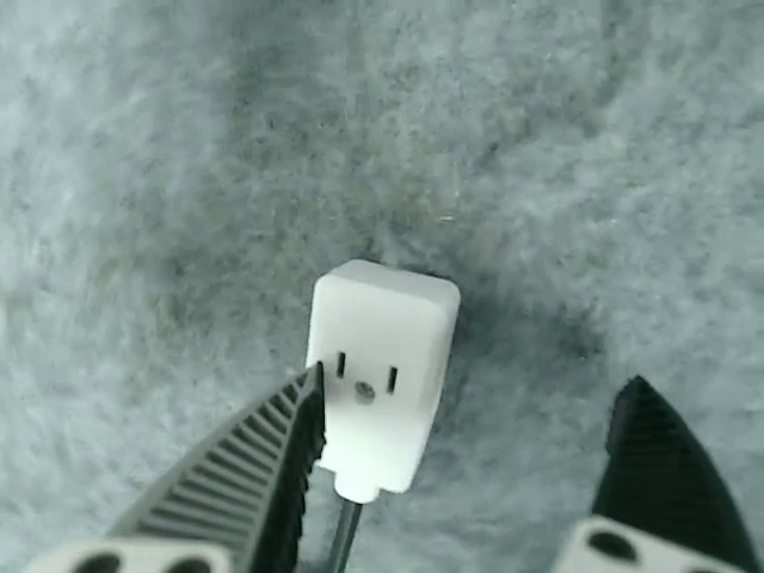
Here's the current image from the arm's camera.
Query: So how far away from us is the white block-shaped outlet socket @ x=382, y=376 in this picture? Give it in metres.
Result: I'd estimate 0.126 metres.
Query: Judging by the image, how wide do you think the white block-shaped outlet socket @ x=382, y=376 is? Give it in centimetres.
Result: Around 2.8 centimetres, I'd say.
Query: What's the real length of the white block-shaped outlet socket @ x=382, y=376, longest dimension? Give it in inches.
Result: around 2.4 inches
